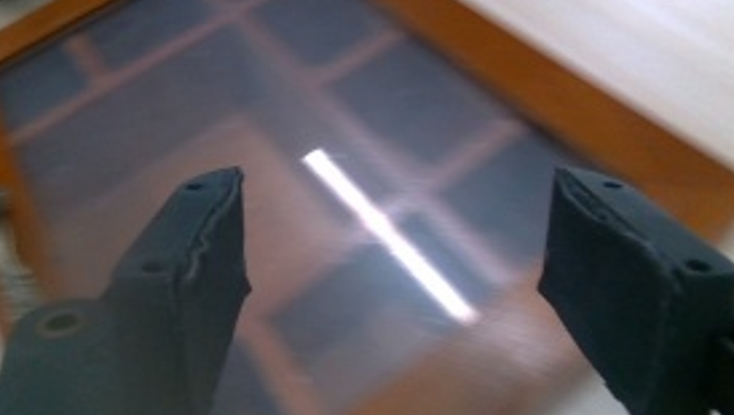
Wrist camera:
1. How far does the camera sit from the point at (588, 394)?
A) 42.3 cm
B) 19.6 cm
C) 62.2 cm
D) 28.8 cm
B
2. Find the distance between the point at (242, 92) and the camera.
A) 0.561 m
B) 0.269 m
B
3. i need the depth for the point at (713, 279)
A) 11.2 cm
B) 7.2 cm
B
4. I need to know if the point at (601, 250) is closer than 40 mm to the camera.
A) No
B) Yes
A
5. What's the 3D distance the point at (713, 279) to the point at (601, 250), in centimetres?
1.7 cm
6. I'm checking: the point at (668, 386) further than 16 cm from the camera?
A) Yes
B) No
B
